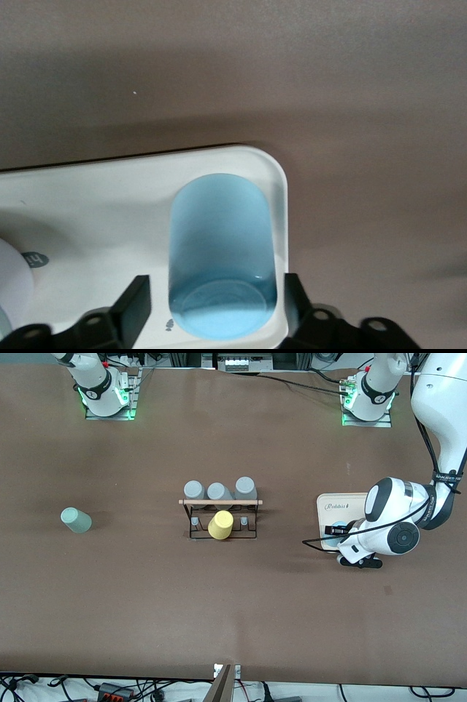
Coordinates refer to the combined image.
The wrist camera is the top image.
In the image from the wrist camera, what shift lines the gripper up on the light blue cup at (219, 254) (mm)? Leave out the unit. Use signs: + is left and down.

(-2, -27)

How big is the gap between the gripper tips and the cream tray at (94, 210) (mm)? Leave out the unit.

108

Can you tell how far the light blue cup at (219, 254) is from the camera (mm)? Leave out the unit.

138

